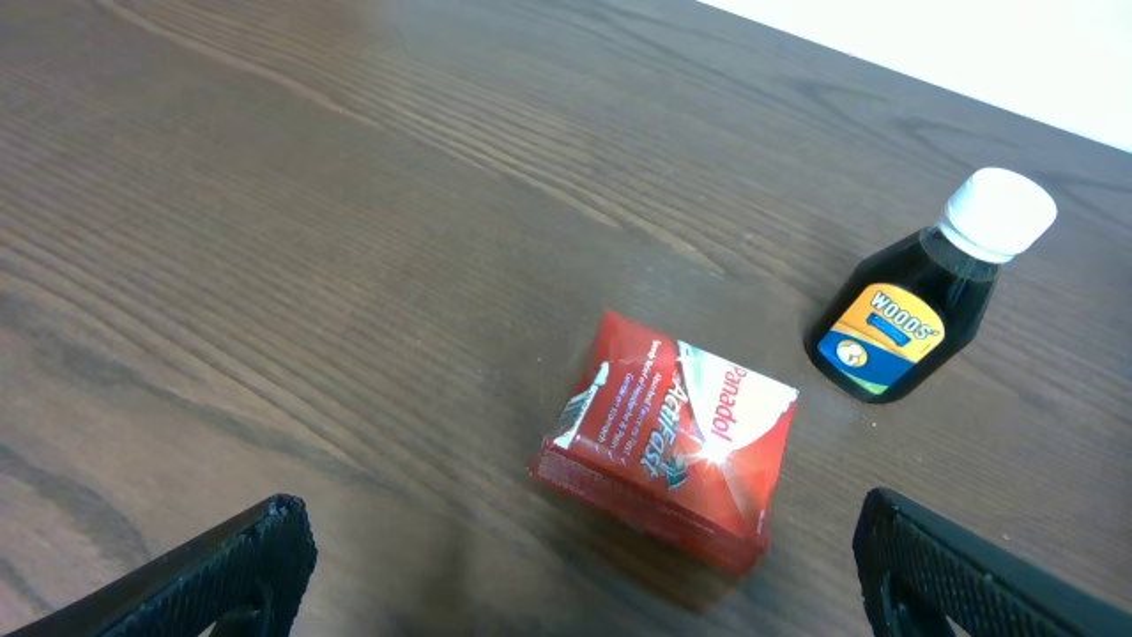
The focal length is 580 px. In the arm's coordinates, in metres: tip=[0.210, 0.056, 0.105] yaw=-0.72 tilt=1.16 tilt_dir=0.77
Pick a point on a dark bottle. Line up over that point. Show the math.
Dark bottle: at (902, 317)
Going straight down, the gripper lands: below the image
Gap right in the image ≈ 0.148 m
Gap up in the image ≈ 0.114 m
Image right, in the arm's axes = (cos(yaw), sin(yaw)) = (cos(-0.72), sin(-0.72)) = (0.752, -0.659)
Image up, in the arm's axes = (-sin(yaw), cos(yaw)) = (0.659, 0.752)
Move = gap right × image right + gap up × image up = 0.148 × (0.752, -0.659) + 0.114 × (0.659, 0.752) = (0.186, -0.012) m
New position = tip + move = (0.210, 0.056) + (0.186, -0.012) = (0.396, 0.044) m
Length of the move = √(0.186² + (-0.012)²) = 0.186 m
Lined up to begin with (within 0.02 m)? 0.186 ≥ 0.02, so no
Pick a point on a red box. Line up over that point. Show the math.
Red box: at (665, 445)
Going straight down, the gripper lands: below the image
Gap right in the image ≈ 0.049 m
Gap up in the image ≈ 0.061 m
Image right, in the arm's axes = (cos(yaw), sin(yaw)) = (cos(-0.72), sin(-0.72)) = (0.752, -0.659)
Image up, in the arm's axes = (-sin(yaw), cos(yaw)) = (0.659, 0.752)
Move = gap right × image right + gap up × image up = 0.049 × (0.752, -0.659) + 0.061 × (0.659, 0.752) = (0.077, 0.014) m
New position = tip + move = (0.210, 0.056) + (0.077, 0.014) = (0.287, 0.070) m
Length of the move = √(0.077² + 0.014²) = 0.078 m
Lined up to begin with (within 0.02 m)? 0.078 ≥ 0.02, so no
